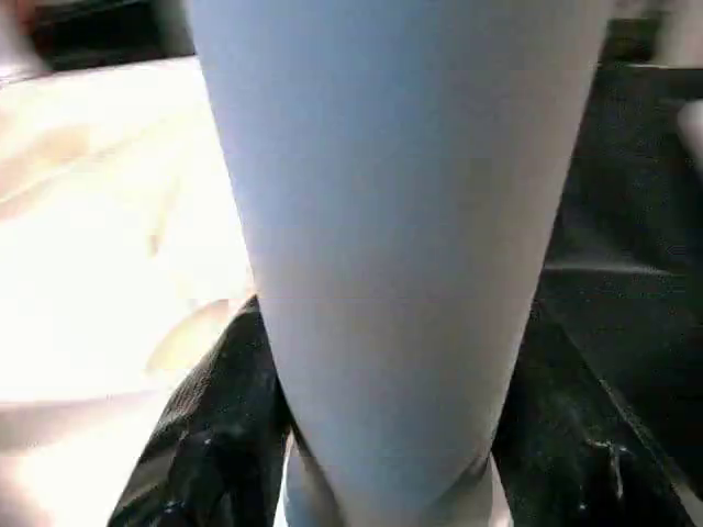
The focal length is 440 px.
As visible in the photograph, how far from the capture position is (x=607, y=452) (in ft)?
0.190

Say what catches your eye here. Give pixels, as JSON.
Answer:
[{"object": "tube", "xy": [405, 219]}]

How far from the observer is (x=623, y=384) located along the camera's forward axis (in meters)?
0.197

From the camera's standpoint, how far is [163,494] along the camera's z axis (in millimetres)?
55

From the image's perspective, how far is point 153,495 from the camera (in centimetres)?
5.5

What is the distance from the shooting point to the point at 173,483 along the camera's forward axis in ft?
0.184

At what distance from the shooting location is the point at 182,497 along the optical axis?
0.055 m

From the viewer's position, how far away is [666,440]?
0.175 m
